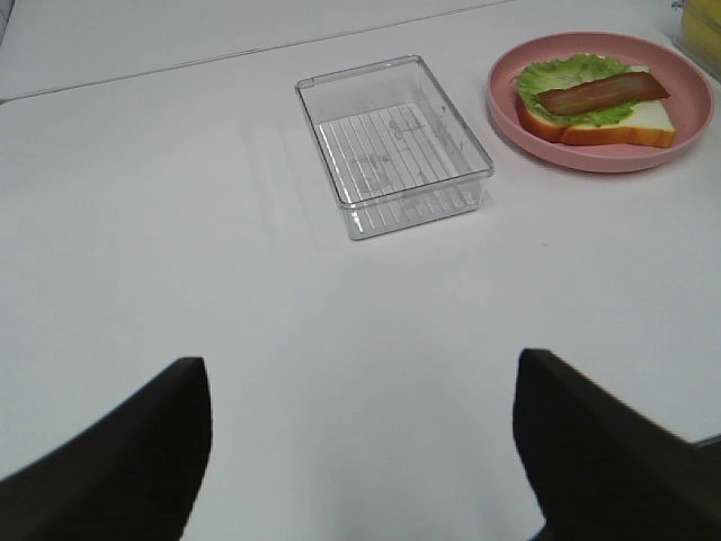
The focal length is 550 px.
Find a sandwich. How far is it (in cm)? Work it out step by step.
Location: (581, 98)
Opposite edges: (517, 98), (661, 101)
Apparent size = √((661 - 517)² + (101 - 98)²) = 144 px
Actual size ≈ 13.3 cm
Distance from the camera = focal length × actual size / apparent size = 550 × 13.3 / 144 = 50.8 cm
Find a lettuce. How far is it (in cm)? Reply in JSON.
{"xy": [539, 78], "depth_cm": 56.8}
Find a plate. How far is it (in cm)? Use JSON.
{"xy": [690, 106], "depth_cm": 54.2}
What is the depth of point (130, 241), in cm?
49.3
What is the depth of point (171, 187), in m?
0.54
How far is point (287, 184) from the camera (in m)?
0.53
